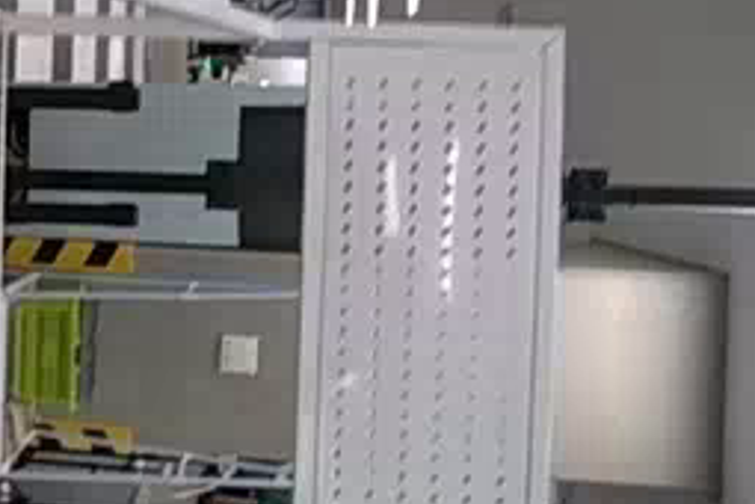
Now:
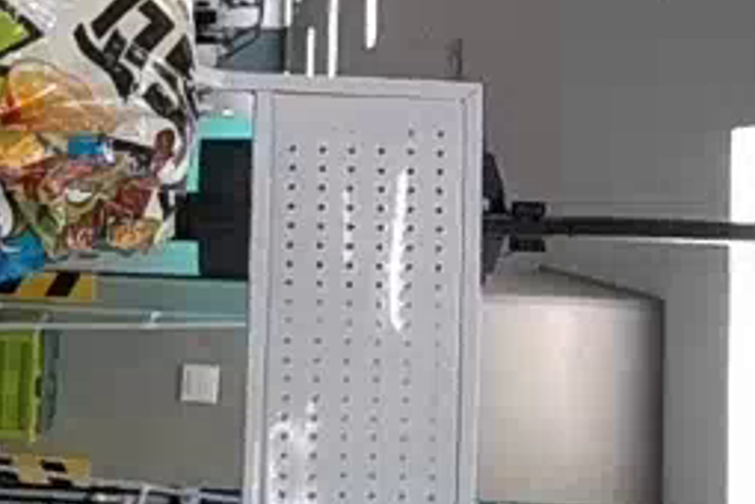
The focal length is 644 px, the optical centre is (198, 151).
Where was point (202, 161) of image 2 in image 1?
[242, 129]
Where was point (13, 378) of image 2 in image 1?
[52, 347]
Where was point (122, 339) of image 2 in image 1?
[161, 309]
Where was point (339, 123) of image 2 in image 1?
[402, 76]
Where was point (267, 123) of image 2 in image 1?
[323, 77]
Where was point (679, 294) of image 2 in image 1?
[747, 269]
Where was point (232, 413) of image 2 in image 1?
[275, 386]
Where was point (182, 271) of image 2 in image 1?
[219, 241]
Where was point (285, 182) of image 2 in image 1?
[342, 141]
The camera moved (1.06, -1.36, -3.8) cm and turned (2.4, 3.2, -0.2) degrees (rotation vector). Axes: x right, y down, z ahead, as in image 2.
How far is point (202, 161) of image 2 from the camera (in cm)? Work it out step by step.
Same point in image 1: (242, 129)
Lens distortion: small
Corrected for the turn = (242, 129) rotated by (-2.4, -3.2, 0.2) degrees = (206, 156)
Shift in y = 156 − 161 = -5 px, too small to triangulate
Estimated depth ≈ 154.8 cm
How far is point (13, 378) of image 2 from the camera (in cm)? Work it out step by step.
Same point in image 1: (52, 347)
Lens distortion: small
Corrected for the turn = (52, 347) rotated by (-2.4, -3.2, 0.2) degrees = (11, 379)
Shift in x = 11 − 13 = -2 px, too small to triangulate
Estimated depth ≈ 188.7 cm
